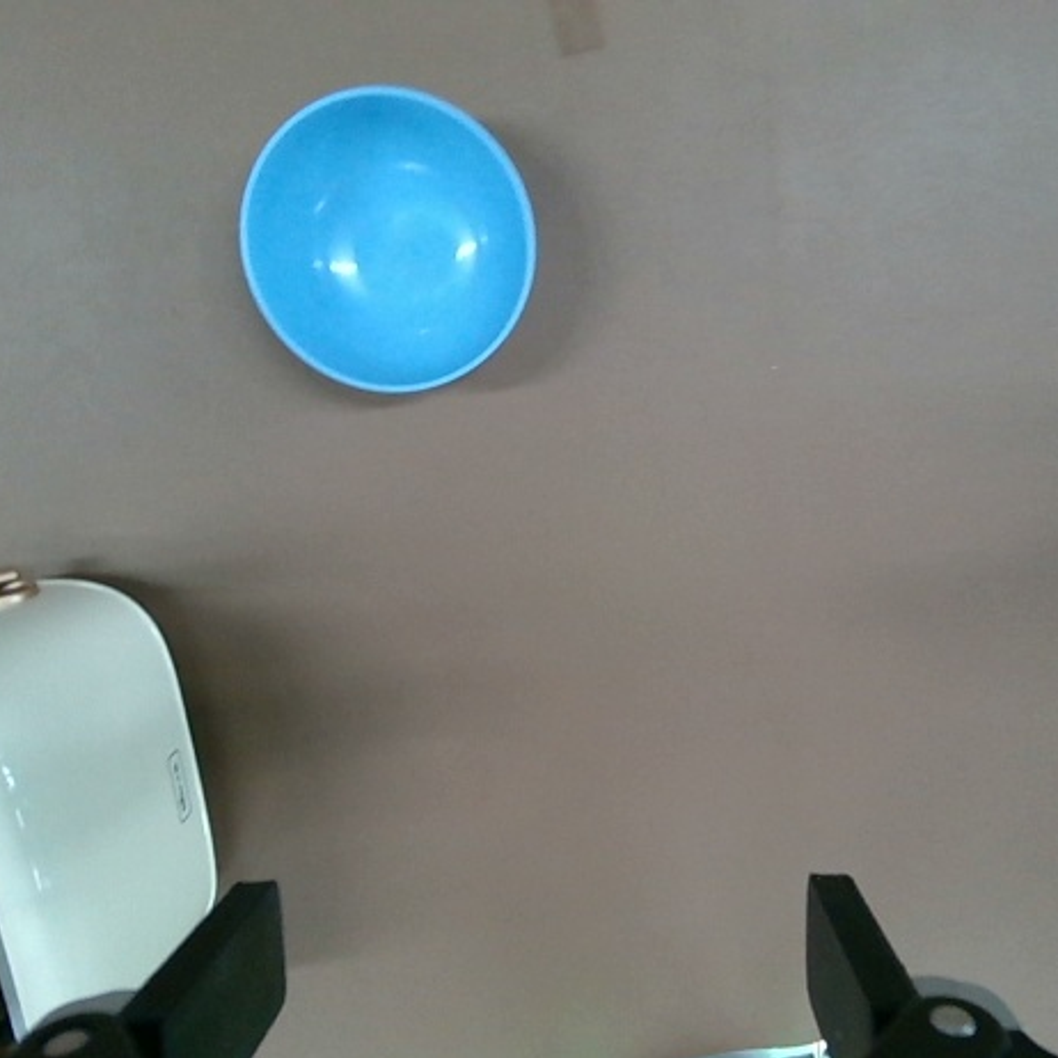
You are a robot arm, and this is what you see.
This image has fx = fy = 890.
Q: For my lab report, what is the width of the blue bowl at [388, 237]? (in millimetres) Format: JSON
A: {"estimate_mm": 136}
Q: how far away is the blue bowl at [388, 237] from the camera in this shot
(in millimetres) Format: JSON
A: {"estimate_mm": 445}
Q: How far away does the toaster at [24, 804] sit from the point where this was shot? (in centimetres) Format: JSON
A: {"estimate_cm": 34.9}
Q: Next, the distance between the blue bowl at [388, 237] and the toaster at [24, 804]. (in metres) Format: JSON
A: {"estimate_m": 0.302}
